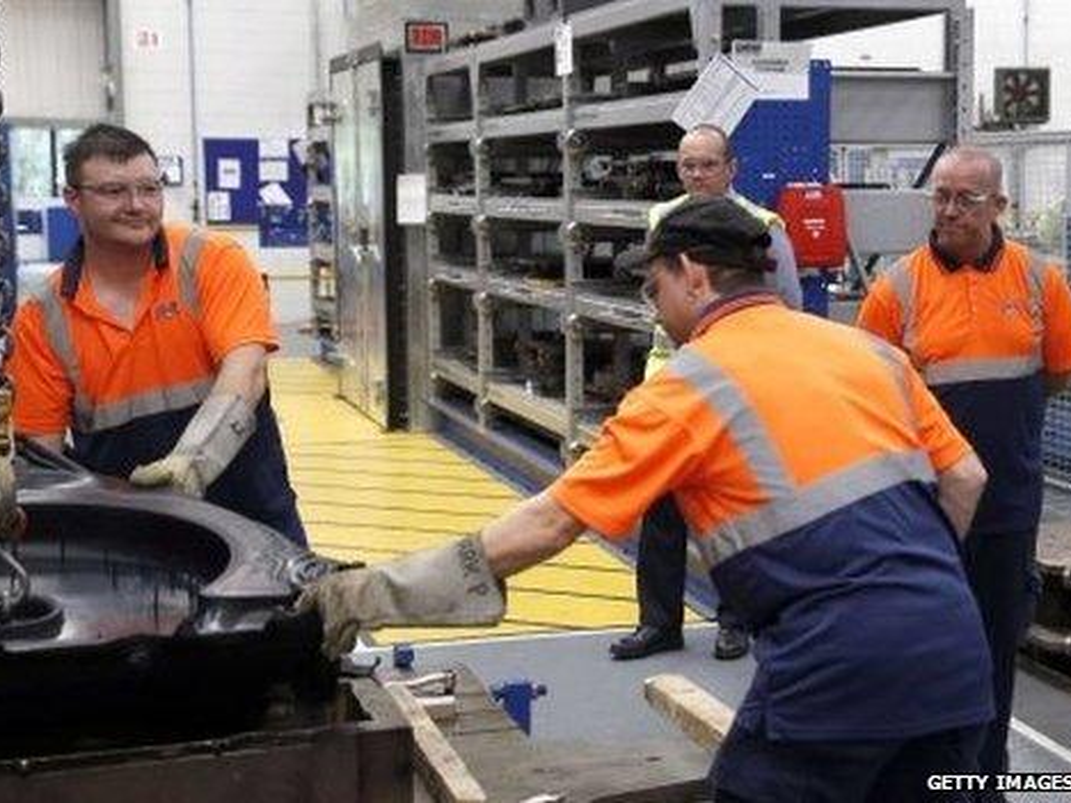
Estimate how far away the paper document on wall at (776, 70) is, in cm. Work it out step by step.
Endpoints: (730, 60), (812, 60)
Actual span ≈ 28.0 cm
Span in the image = 812 - 730 = 82 px
Focal length ≈ 1490 px
Distance from the camera = focal length * actual span / span in the image = 1490 * 28.0 / 82 = 508.8 cm
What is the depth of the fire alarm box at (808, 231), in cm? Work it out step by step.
Endpoints: (812, 183), (812, 269)
Actual span ≈ 28.9 cm
Span in the image = 269 - 183 = 86 px
Distance from the camera = focal length * actual span / span in the image = 1490 * 28.9 / 86 = 500.7 cm
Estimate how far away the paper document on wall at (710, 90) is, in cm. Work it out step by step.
Endpoints: (735, 63), (687, 132)
Actual span ≈ 28.8 cm
Span in the image = sqrt((735 - 687)^2 + (132 - 63)^2) = 84 px
Distance from the camera = focal length * actual span / span in the image = 1490 * 28.8 / 84 = 510.9 cm
